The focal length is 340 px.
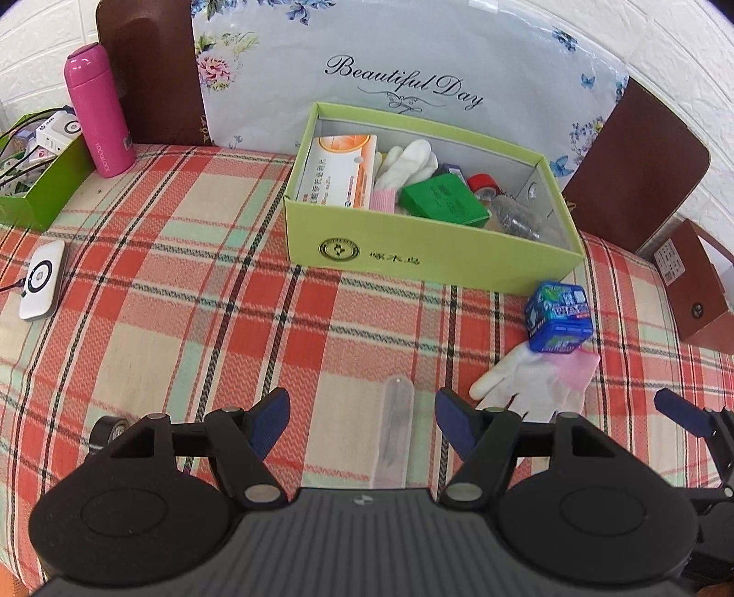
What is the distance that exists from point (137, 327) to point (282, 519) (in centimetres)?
29.1

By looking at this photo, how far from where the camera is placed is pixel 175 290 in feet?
0.959

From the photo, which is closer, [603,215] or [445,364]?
[445,364]

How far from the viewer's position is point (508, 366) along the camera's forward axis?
0.985 ft

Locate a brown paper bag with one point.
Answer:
(693, 285)

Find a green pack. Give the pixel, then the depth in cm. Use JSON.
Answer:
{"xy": [443, 198], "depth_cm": 29.3}

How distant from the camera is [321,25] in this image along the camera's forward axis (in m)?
0.251

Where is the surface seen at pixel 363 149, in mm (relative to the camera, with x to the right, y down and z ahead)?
(1, -154, 302)

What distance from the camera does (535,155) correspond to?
0.344 metres

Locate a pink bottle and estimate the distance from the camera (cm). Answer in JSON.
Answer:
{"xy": [99, 115], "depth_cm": 27.8}

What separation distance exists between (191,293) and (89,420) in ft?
0.525

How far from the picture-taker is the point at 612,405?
307 millimetres

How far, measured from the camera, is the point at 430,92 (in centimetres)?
31.0

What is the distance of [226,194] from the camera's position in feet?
1.160

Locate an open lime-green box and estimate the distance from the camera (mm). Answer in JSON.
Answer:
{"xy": [413, 257], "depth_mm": 301}

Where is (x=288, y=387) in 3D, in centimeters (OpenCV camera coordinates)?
(-6.0, 6.3, 27.2)

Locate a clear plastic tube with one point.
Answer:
(395, 432)

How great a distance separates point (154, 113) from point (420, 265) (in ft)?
1.357

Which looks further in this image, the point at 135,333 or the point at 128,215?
the point at 128,215

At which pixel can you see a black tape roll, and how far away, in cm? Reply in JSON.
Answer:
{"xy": [108, 430], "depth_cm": 20.2}

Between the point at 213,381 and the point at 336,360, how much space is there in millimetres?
108

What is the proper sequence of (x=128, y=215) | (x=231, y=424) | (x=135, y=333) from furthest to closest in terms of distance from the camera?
1. (x=128, y=215)
2. (x=135, y=333)
3. (x=231, y=424)

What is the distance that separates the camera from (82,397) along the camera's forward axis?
0.228 m
